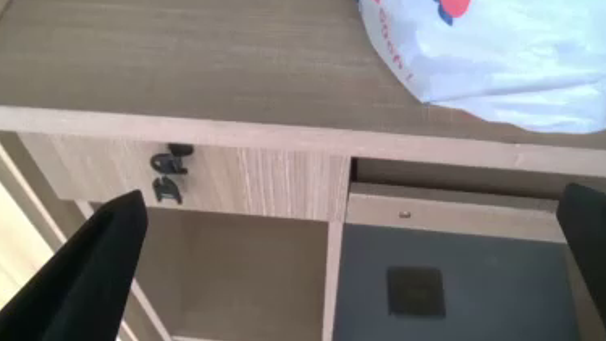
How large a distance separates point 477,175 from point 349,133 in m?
0.145

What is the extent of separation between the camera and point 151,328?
2.964 feet

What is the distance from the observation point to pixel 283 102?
424 millimetres

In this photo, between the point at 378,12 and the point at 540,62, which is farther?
the point at 378,12

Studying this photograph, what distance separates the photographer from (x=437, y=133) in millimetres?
403

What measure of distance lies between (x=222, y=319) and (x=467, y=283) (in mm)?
519

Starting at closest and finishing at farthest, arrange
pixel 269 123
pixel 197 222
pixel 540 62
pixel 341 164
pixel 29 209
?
pixel 540 62, pixel 269 123, pixel 341 164, pixel 29 209, pixel 197 222

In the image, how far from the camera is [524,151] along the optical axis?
0.400 metres

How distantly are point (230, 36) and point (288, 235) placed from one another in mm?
629

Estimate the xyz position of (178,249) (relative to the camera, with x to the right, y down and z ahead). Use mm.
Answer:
(-216, 140, 918)

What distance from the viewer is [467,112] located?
1.360 ft

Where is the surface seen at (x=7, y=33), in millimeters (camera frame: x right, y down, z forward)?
(-259, -119, 479)

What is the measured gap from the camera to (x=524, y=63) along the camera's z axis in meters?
0.366

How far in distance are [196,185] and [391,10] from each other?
0.230m

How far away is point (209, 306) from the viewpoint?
953 millimetres

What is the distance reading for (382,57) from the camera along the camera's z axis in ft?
1.440

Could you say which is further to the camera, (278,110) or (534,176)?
(534,176)

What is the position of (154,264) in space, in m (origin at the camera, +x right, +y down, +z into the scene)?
(-0.226, 0.144, 0.798)

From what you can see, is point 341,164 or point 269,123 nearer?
point 269,123

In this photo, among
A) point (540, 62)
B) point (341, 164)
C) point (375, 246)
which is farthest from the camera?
point (375, 246)

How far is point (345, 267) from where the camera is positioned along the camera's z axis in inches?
44.80

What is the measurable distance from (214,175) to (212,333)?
528 millimetres

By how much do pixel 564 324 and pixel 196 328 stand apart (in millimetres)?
726
